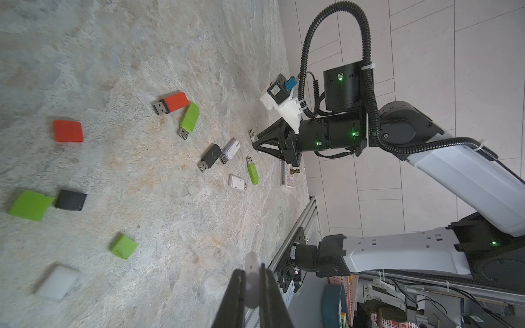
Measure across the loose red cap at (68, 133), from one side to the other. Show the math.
Physical size ≈ 1.7 cm
Edge pixels: (68, 120), (68, 142)
Size in pixels = 142 - 120 = 22 px
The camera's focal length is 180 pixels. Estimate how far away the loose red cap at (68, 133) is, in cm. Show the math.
Distance from the camera = focal length × physical size / size in pixels = 180 × 1.7 / 22 = 13.9 cm
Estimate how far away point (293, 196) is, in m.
0.57
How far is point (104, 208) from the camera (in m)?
0.17
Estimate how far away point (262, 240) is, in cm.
40.1
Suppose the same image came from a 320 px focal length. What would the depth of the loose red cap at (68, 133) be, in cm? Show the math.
Distance from the camera = focal length × physical size / size in pixels = 320 × 1.7 / 22 = 24.7 cm
